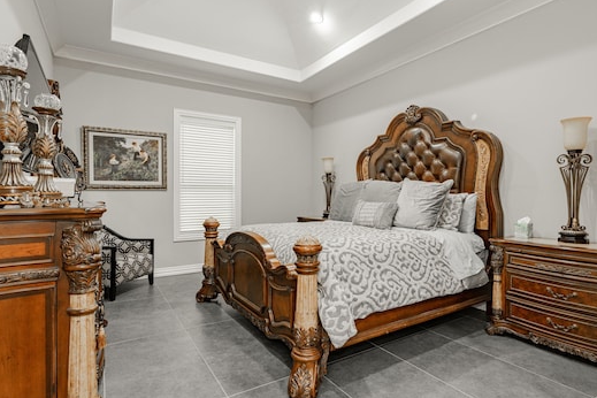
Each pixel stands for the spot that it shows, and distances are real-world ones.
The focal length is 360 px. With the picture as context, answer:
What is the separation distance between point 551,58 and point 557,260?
1742 millimetres

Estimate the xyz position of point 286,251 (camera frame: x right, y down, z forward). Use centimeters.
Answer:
(-7, 36, 251)

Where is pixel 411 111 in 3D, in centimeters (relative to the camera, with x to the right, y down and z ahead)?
(132, -102, 407)

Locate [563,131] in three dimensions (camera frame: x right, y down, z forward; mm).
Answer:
(2081, -529, 2666)

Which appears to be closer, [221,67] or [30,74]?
[30,74]

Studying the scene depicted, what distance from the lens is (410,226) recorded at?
3.18m

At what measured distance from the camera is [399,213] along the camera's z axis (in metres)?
3.34

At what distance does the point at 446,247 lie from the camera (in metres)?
2.84

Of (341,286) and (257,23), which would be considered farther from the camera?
(257,23)

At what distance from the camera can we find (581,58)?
106 inches

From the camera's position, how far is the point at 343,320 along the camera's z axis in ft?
6.85

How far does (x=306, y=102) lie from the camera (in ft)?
20.2

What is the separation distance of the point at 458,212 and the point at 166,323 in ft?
9.18

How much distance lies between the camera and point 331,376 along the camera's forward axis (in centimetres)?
225

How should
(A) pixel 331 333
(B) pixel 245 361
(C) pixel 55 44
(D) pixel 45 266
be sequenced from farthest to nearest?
1. (C) pixel 55 44
2. (B) pixel 245 361
3. (A) pixel 331 333
4. (D) pixel 45 266

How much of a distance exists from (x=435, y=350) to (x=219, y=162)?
4.00 meters

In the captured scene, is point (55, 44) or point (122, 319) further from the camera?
point (55, 44)

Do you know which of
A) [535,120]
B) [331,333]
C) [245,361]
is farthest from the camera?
[535,120]

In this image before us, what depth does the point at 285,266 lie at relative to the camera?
2242 millimetres

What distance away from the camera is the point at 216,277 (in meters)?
3.68

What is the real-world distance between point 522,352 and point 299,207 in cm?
409

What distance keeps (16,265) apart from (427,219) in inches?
110

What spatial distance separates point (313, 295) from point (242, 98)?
4222 millimetres
